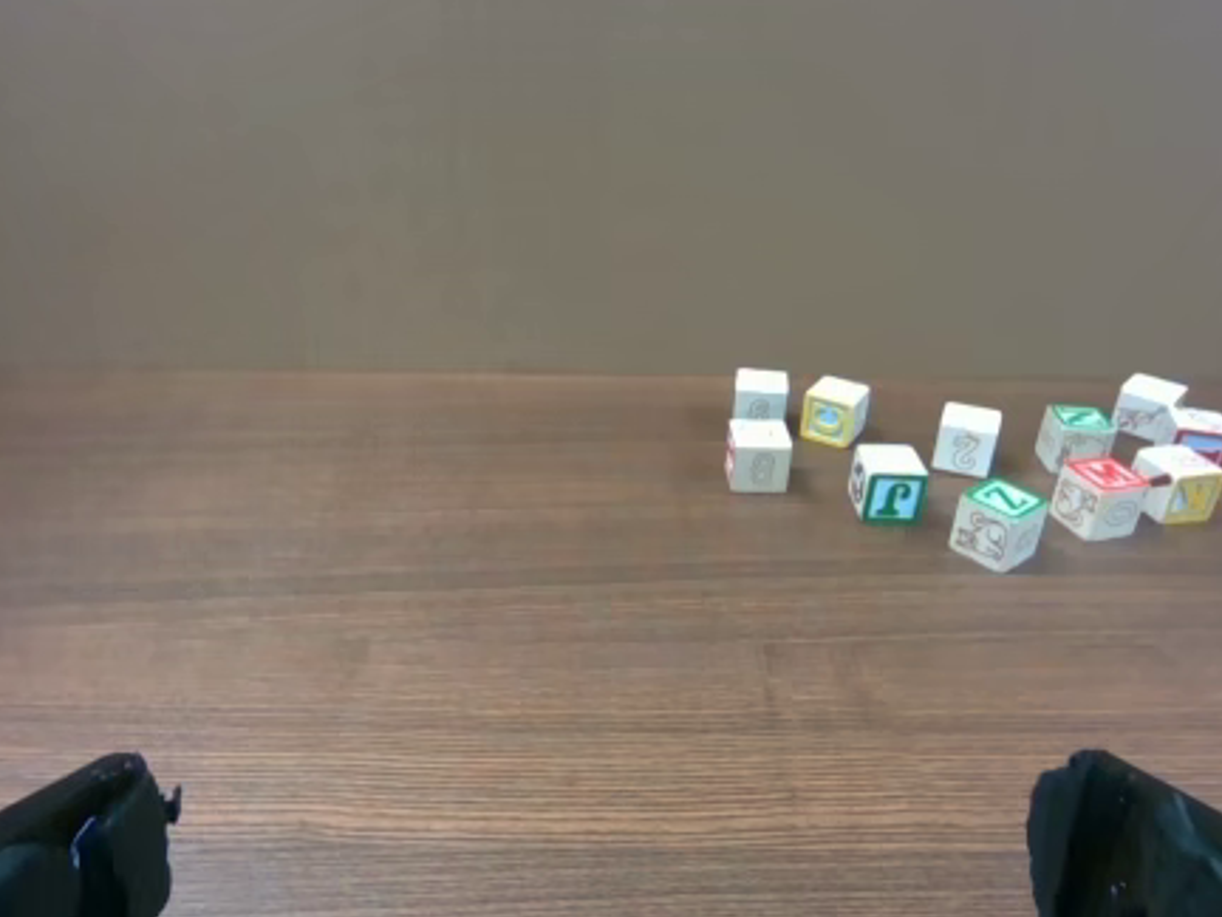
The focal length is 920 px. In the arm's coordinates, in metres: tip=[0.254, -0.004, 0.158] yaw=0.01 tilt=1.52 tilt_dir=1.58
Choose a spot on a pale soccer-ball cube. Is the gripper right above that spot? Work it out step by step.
Pale soccer-ball cube: pixel (759, 445)
Where the gripper would land: below the image
Gap right in the image ~ 0.079 m
Gap up in the image ~ 0.358 m
Image right, in the arm's axes = (cos(yaw), sin(yaw)) = (cos(0.01), sin(0.01)) = (1.000, 0.010)
Image up, in the arm's axes = (-sin(yaw), cos(yaw)) = (-0.010, 1.000)
Move = gap right * image right + gap up * image up = 0.079 * (1.000, 0.010) + 0.358 * (-0.010, 1.000) = (0.075, 0.359) m
Target = tip + move = (0.254, -0.004) + (0.075, 0.359) = (0.329, 0.355) m
Length of the move = sqrt(0.075**2 + 0.359**2) = 0.367 m
Lined up (within 0.02 m)? 0.367 >= 0.02, so no
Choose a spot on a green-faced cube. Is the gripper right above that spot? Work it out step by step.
Green-faced cube: pixel (883, 462)
Where the gripper would land: below the image
Gap right in the image ~ 0.138 m
Gap up in the image ~ 0.342 m
Image right, in the arm's axes = (cos(yaw), sin(yaw)) = (cos(0.01), sin(0.01)) = (1.000, 0.010)
Image up, in the arm's axes = (-sin(yaw), cos(yaw)) = (-0.010, 1.000)
Move = gap right * image right + gap up * image up = 0.138 * (1.000, 0.010) + 0.342 * (-0.010, 1.000) = (0.135, 0.343) m
Target = tip + move = (0.254, -0.004) + (0.135, 0.343) = (0.389, 0.339) m
Length of the move = sqrt(0.135**2 + 0.343**2) = 0.369 m
Lined up (within 0.02 m)? 0.369 >= 0.02, so no
